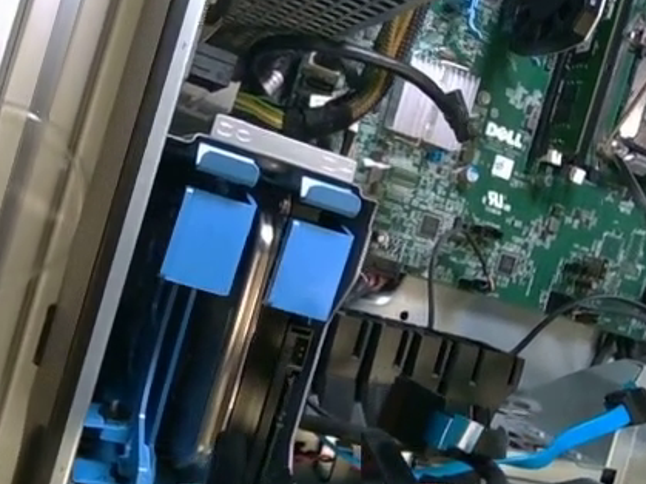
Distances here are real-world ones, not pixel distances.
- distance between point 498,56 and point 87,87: 232 mm
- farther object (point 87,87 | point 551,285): point 551,285
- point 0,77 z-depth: 280 mm
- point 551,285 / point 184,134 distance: 294 mm
